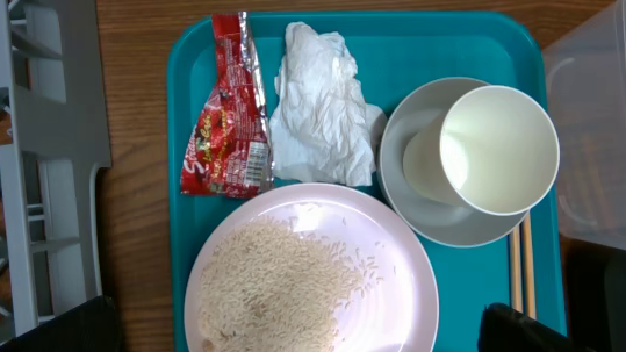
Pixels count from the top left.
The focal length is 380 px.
**Question:** Measured from the gripper's fingertips, which is closer: the crinkled red snack wrapper or the teal plastic serving tray at (414,48)?
**Answer:** crinkled red snack wrapper

**Question:** Distance check: which is closer to the gripper's fingertips, the white tissue or the white cup?
**Answer:** white tissue

**Question:** In terms of the image's left and right, which way does the crinkled red snack wrapper go to reach the large round pinkish-white plate at (388,322)?
**Answer:** right

**Question:** Does the crinkled red snack wrapper need to move down or up in the image so that it reaches the large round pinkish-white plate at (388,322)?
**Answer:** down

